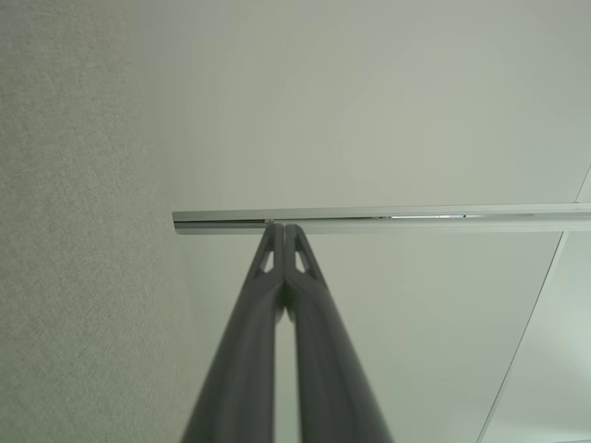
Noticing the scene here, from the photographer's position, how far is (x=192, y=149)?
2.194ft

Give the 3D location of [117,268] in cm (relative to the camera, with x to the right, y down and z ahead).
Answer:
(-16.0, 4.2, 27.1)

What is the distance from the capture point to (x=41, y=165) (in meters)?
0.187

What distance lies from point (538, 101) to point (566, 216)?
0.329 meters

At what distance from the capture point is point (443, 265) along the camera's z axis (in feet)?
2.800

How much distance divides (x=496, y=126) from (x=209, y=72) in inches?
24.85

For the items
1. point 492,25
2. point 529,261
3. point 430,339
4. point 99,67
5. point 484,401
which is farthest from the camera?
point 484,401

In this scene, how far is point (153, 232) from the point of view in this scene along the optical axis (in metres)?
0.353

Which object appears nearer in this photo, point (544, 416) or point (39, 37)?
point (39, 37)

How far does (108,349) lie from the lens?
0.250 metres

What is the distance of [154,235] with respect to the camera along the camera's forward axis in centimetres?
35.3

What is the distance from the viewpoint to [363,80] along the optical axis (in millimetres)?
613

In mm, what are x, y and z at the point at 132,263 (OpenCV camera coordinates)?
(-162, 42, 299)

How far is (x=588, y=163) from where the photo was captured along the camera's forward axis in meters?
0.709

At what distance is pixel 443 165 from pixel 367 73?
28.0cm

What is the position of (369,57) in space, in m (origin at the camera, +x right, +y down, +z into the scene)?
(0.149, -0.328, 0.594)

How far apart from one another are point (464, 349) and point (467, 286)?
0.266 meters

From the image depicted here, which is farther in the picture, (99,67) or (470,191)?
(470,191)

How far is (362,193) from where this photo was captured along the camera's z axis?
73.2cm

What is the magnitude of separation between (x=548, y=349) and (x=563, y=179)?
0.637m

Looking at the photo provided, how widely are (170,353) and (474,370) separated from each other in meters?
1.084

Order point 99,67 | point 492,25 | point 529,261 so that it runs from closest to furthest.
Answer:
point 99,67 < point 492,25 < point 529,261

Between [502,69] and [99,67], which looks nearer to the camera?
[99,67]
